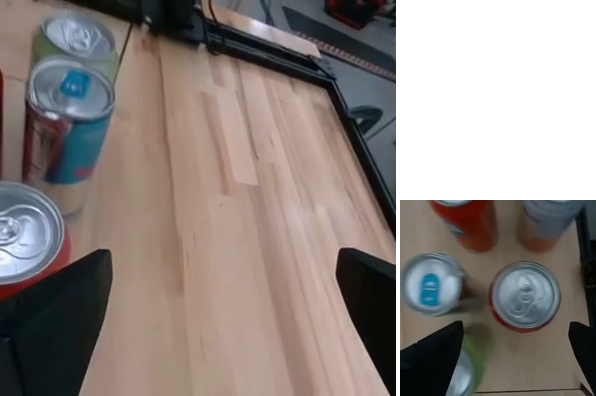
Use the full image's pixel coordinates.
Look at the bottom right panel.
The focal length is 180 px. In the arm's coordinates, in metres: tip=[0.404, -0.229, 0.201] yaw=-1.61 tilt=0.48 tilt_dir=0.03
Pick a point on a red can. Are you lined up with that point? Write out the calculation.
Red can: pixel (525, 297)
Going straight down, the gripper lands at: (515, 328)
Error right in the image ≈ 0.008 m
Error up in the image ≈ 0.026 m
Image right, in the arm's axes = (cos(yaw), sin(yaw)) = (cos(-1.61), sin(-1.61)) = (-0.039, -0.999)
Image up, in the arm's axes = (-sin(yaw), cos(yaw)) = (0.999, -0.039)
Move = error right × image right + error up × image up = 0.008 × (-0.039, -0.999) + 0.026 × (0.999, -0.039) = (0.026, -0.009) m
Goal = tip + move = (0.404, -0.229) + (0.026, -0.009) = (0.430, -0.238) m
Distance to move = √(0.026² + (-0.009)²) = 0.028 m
Lined up (within 0.02 m)? 0.028 ≥ 0.02, so no
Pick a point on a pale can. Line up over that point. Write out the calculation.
Pale can: pixel (549, 219)
Going straight down, the gripper lands at: (515, 328)
Error right in the image ≈ 0.035 m
Error up in the image ≈ 0.105 m
Image right, in the arm's axes = (cos(yaw), sin(yaw)) = (cos(-1.61), sin(-1.61)) = (-0.039, -0.999)
Image up, in the arm's axes = (-sin(yaw), cos(yaw)) = (0.999, -0.039)
Move = error right × image right + error up × image up = 0.035 × (-0.039, -0.999) + 0.105 × (0.999, -0.039) = (0.104, -0.039) m
Goal = tip + move = (0.404, -0.229) + (0.104, -0.039) = (0.508, -0.268) m
Distance to move = √(0.104² + (-0.039)²) = 0.111 m
Lined up before moving (within 0.02 m)? 0.111 ≥ 0.02, so no
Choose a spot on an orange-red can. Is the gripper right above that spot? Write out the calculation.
Orange-red can: pixel (465, 222)
Going straight down, the gripper lands at: (515, 328)
Error right in the image ≈ -0.048 m
Error up in the image ≈ 0.103 m
Image right, in the arm's axes = (cos(yaw), sin(yaw)) = (cos(-1.61), sin(-1.61)) = (-0.039, -0.999)
Image up, in the arm's axes = (-sin(yaw), cos(yaw)) = (0.999, -0.039)
Move = error right × image right + error up × image up = -0.048 × (-0.039, -0.999) + 0.103 × (0.999, -0.039) = (0.105, 0.044) m
Goal = tip + move = (0.404, -0.229) + (0.105, 0.044) = (0.509, -0.185) m
Distance to move = √(0.105² + 0.044²) = 0.114 m
Lined up (within 0.02 m)? 0.114 ≥ 0.02, so no
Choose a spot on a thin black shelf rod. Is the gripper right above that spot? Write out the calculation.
Thin black shelf rod: pixel (582, 254)
Going straight down, the gripper lands at: (515, 328)
Error right in the image ≈ 0.125 m
Error up in the image ≈ 0.124 m
Image right, in the arm's axes = (cos(yaw), sin(yaw)) = (cos(-1.61), sin(-1.61)) = (-0.039, -0.999)
Image up, in the arm's axes = (-sin(yaw), cos(yaw)) = (0.999, -0.039)
Move = error right × image right + error up × image up = 0.125 × (-0.039, -0.999) + 0.124 × (0.999, -0.039) = (0.119, -0.130) m
Goal = tip + move = (0.404, -0.229) + (0.119, -0.130) = (0.523, -0.359) m
Distance to move = √(0.119² + (-0.130)²) = 0.176 m
Lined up (within 0.02 m)? 0.176 ≥ 0.02, so no
